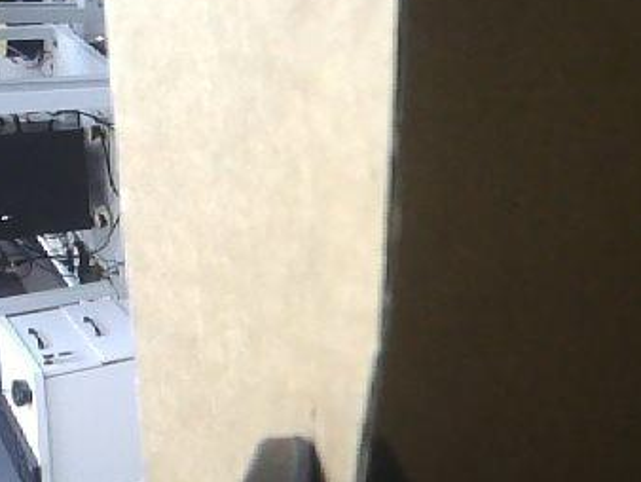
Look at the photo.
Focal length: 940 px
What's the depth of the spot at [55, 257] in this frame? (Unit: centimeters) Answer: 101.8
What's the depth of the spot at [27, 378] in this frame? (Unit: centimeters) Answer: 79.9
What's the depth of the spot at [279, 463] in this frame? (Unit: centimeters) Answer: 10.7
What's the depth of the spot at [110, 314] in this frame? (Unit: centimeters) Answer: 90.0
